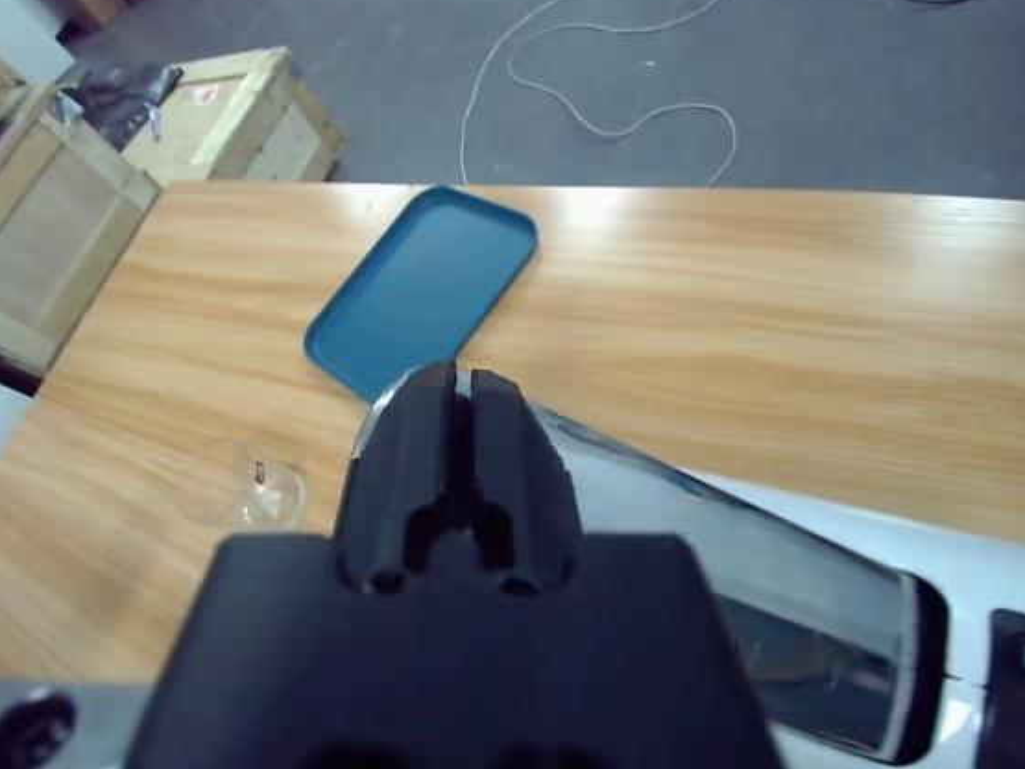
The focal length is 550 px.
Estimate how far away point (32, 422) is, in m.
0.703
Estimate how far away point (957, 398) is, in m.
0.347
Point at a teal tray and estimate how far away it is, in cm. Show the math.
Pixel: (418, 287)
Opposite edges: (346, 385), (492, 204)
Apparent span = sqrt((492 - 346)^2 + (385 - 204)^2) = 233 px
Physical span: about 23.5 cm
Depth = focal length * physical span / apparent span = 550 * 23.5 / 233 = 55.5 cm
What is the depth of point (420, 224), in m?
0.591
